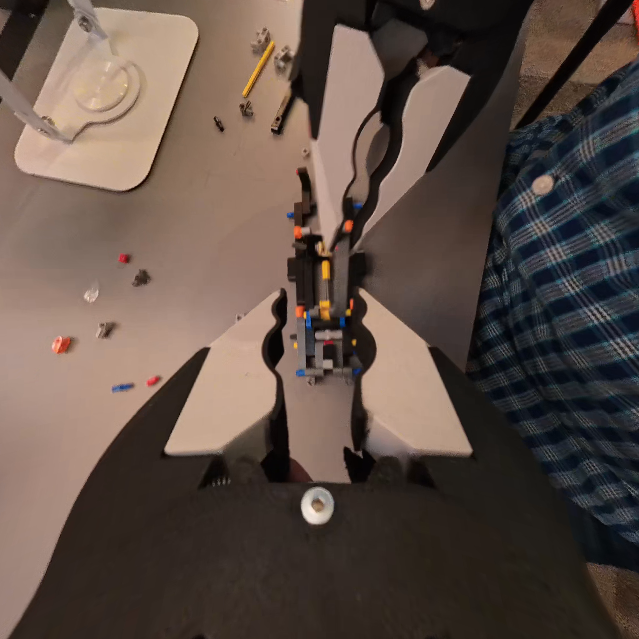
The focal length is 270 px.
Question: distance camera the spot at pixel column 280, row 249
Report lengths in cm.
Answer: Approx. 26.2 centimetres.

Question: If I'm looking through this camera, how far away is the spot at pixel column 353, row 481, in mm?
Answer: Approx. 223 millimetres.

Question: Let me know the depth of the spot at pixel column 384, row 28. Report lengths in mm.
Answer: Approx. 118 millimetres.

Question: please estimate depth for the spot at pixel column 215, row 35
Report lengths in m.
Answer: Approx. 0.310 metres.

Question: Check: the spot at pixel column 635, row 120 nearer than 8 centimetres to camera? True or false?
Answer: False.

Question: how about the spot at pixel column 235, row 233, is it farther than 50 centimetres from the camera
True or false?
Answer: False.

